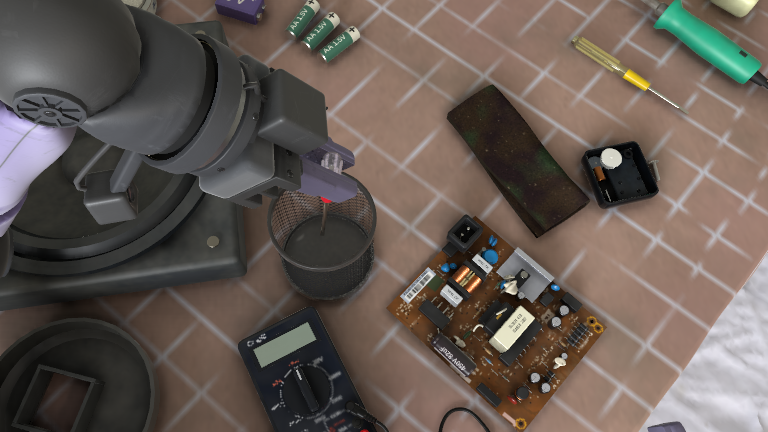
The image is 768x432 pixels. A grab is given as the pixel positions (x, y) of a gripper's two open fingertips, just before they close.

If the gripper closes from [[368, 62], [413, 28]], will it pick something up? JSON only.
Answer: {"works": false, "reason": "misses"}

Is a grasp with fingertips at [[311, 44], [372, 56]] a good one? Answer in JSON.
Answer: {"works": false, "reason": "blocked"}

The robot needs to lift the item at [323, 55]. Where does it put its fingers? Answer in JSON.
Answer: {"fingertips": [[314, 67], [362, 29]]}

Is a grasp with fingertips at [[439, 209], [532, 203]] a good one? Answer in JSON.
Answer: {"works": false, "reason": "finger_hits_object"}

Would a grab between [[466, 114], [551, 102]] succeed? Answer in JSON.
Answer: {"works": false, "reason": "finger_hits_object"}

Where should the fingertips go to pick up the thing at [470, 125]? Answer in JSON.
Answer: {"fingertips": [[478, 179], [547, 139]]}

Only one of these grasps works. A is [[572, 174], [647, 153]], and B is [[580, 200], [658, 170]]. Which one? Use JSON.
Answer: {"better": "A", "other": "blocked"}

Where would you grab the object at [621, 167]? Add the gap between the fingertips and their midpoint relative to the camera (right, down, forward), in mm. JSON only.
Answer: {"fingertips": [[578, 149], [656, 204]], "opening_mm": 88, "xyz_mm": [223, -38, 586]}

